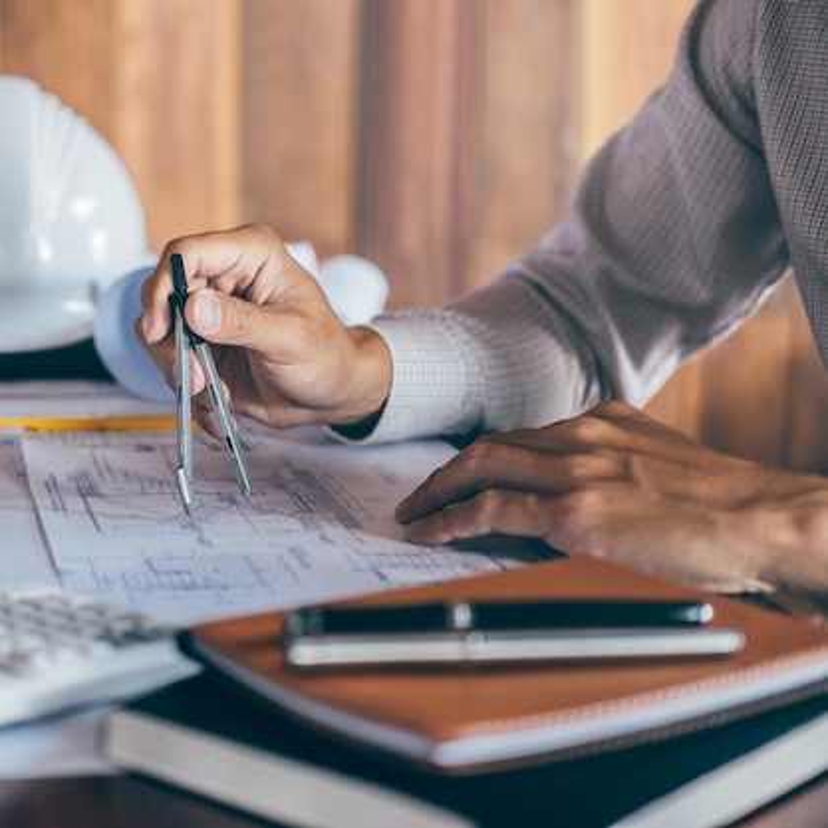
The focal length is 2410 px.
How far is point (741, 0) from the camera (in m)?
1.444
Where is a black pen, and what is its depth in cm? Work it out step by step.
Position in the image: (499, 616)
Endpoints: (284, 620), (709, 612)
Size in pixels = √((709 − 284)² + (620 − 612)²) = 425 px
Actual size ≈ 16.1 cm
Distance = focal length × actual size ÷ size in pixels = 2410 × 16.1 ÷ 425 = 91.3 cm
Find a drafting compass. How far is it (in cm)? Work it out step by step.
Position in the image: (185, 394)
Endpoints: (175, 253), (187, 513)
Size in pixels = √((187 − 175)² + (513 − 253)²) = 260 px
Actual size ≈ 13.5 cm
Distance = focal length × actual size ÷ size in pixels = 2410 × 13.5 ÷ 260 = 125.1 cm
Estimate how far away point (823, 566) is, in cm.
111.7
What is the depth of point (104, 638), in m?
0.957
